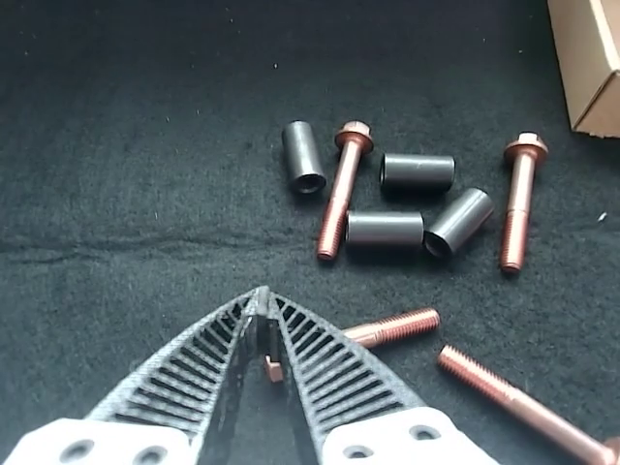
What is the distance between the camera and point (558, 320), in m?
0.191m.
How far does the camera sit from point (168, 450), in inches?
2.6in.
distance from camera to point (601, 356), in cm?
18.4cm.
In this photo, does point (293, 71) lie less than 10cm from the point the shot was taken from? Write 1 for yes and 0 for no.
0
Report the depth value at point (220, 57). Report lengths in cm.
26.6cm.
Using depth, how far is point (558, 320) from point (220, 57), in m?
0.227m.
